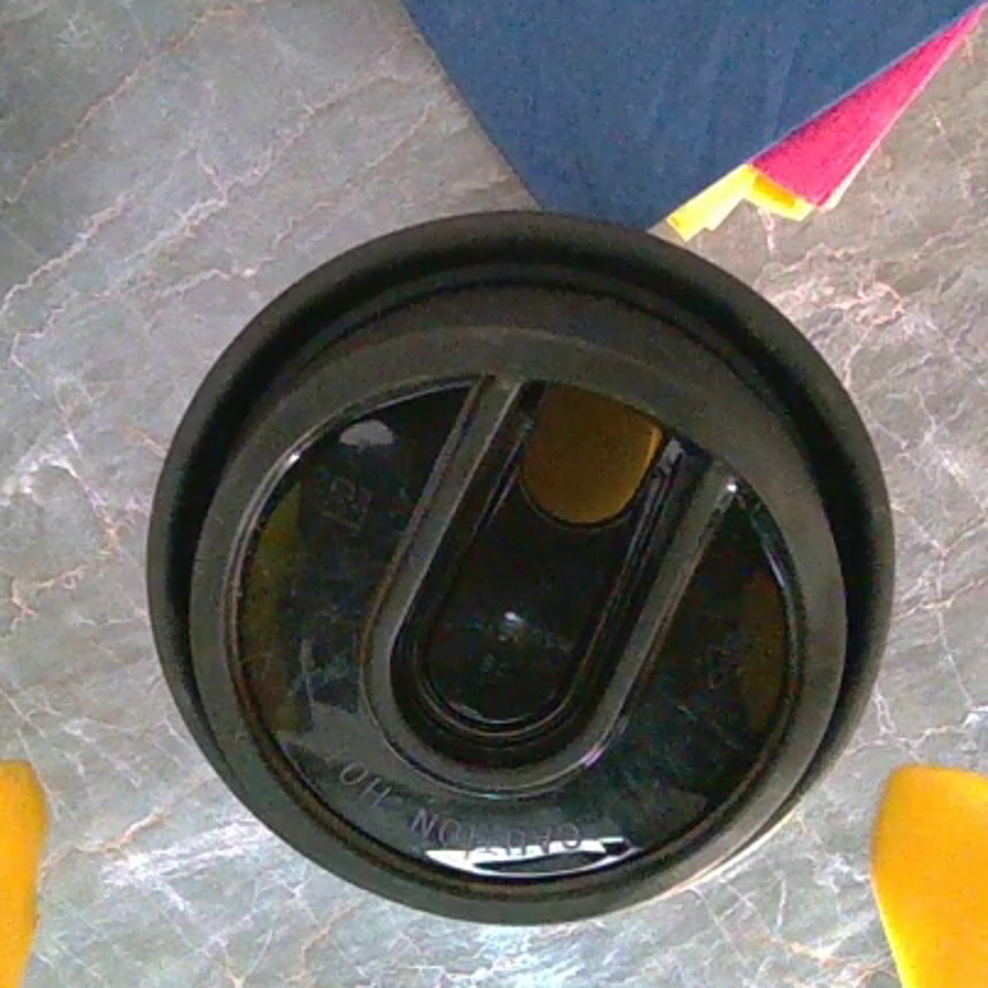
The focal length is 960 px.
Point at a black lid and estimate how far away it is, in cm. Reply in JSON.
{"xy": [523, 633], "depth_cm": 10.7}
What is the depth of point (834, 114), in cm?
13.8
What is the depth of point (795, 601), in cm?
10.2
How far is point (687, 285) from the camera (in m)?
0.110
